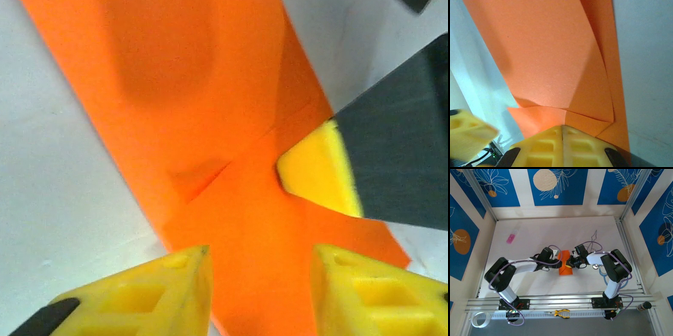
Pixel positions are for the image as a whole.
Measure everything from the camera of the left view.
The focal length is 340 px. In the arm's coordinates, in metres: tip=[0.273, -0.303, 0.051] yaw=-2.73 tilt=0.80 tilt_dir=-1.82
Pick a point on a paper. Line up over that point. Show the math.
Paper: pixel (195, 77)
Going straight down, the gripper lands at: (206, 243)
Gap right in the image ~ -0.006 m
Gap up in the image ~ 0.063 m
Image right, in the arm's axes = (cos(yaw), sin(yaw)) = (cos(-2.73), sin(-2.73)) = (-0.916, -0.400)
Image up, in the arm's axes = (-sin(yaw), cos(yaw)) = (0.400, -0.916)
Move = gap right * image right + gap up * image up = -0.006 * (-0.916, -0.400) + 0.063 * (0.400, -0.916) = (0.031, -0.055) m
Goal = tip + move = (0.273, -0.303) + (0.031, -0.055) = (0.304, -0.358) m
Length of the move = sqrt(0.031**2 + (-0.055)**2) = 0.063 m
Lined up to begin with (within 0.02 m)? 0.063 >= 0.02, so no
